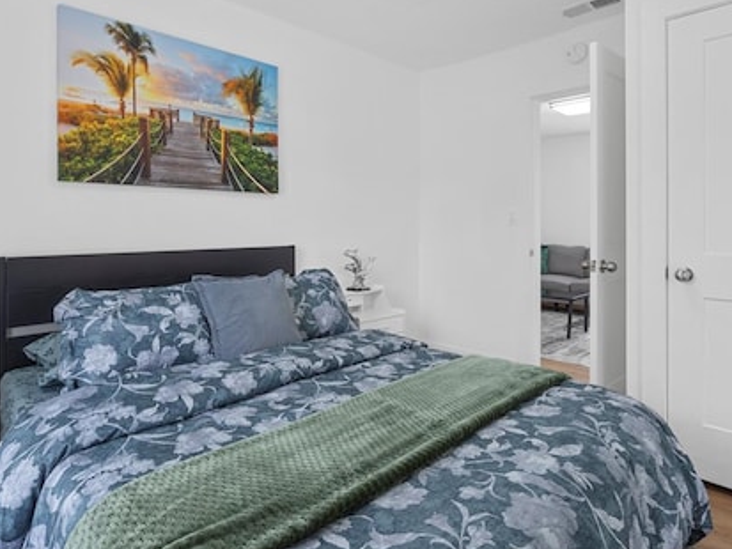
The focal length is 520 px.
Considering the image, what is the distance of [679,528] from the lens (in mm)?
1547

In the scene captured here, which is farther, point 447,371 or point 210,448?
point 447,371

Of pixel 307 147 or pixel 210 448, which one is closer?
pixel 210 448

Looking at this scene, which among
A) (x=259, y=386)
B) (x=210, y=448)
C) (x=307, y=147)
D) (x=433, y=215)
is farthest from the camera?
(x=433, y=215)

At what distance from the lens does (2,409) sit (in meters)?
2.14

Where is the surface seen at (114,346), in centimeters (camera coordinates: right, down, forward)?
(-94, 26, 199)

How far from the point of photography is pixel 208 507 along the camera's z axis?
1107 millimetres

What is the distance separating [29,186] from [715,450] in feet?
10.8

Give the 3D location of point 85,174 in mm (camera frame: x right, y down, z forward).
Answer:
(-1366, -496, 2530)

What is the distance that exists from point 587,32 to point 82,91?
3062 millimetres

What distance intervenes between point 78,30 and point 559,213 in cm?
658

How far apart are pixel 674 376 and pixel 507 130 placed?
86.4 inches

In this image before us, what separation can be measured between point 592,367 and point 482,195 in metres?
1.86

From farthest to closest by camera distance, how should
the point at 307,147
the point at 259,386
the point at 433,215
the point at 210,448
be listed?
the point at 433,215, the point at 307,147, the point at 259,386, the point at 210,448

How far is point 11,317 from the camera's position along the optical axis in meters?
2.31

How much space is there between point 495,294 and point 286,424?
2790 millimetres

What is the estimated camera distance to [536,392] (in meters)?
1.81

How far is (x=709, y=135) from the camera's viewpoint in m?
2.19

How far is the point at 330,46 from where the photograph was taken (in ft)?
11.9

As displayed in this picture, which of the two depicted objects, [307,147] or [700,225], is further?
[307,147]

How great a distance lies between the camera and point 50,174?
8.01ft

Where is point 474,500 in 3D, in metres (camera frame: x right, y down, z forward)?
(0.24, 0.49, 1.18)

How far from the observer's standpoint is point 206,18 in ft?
9.60
